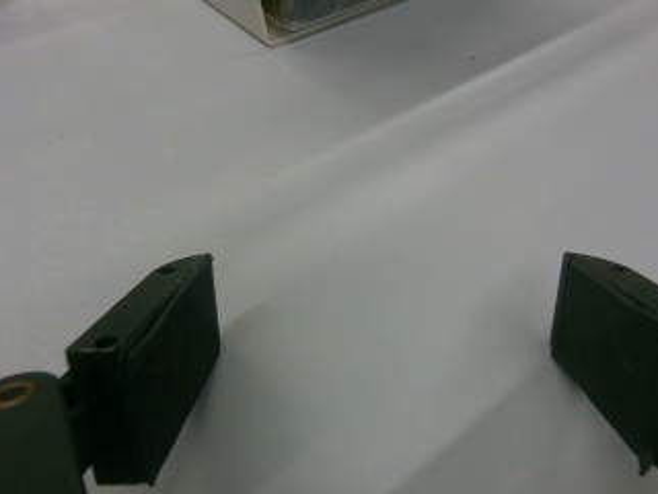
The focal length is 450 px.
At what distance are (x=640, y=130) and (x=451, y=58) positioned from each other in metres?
0.077

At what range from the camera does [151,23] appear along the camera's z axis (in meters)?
0.206

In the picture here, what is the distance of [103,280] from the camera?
0.389 feet

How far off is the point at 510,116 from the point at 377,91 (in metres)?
0.050

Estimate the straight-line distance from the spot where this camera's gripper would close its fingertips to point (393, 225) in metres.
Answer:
0.021

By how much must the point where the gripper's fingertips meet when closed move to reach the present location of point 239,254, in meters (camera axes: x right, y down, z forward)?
(-0.040, -0.006, 0.010)

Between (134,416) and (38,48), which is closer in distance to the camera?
(134,416)

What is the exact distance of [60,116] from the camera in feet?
0.536

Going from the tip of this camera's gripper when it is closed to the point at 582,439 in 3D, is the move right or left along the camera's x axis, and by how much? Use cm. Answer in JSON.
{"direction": "right", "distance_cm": 3.8}

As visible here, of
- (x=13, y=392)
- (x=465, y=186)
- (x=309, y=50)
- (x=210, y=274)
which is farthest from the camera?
(x=309, y=50)

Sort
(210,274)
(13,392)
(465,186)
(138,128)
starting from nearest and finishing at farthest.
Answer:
1. (13,392)
2. (210,274)
3. (465,186)
4. (138,128)

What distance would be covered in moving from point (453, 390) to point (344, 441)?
0.027m

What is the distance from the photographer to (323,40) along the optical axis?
0.194 metres

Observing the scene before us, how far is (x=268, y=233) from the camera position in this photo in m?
0.127

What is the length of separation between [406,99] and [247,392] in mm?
119

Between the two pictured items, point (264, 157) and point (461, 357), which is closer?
point (461, 357)

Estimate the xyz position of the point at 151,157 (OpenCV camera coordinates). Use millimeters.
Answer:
(-58, -29, 148)

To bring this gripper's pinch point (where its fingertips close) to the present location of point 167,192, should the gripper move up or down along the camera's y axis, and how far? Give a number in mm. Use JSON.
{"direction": "up", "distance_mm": 24}

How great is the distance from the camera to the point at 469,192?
13.6 cm

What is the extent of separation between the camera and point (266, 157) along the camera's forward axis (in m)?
0.147

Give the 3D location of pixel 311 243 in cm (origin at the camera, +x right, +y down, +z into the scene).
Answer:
(-0.5, -0.1, 12.5)

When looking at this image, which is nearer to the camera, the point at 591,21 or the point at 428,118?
the point at 428,118

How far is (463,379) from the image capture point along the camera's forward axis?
9.9cm

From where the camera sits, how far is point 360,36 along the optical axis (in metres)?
0.196

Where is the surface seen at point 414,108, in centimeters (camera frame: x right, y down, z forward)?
(3.2, -5.1, 16.3)

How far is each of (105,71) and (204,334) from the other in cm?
14.6
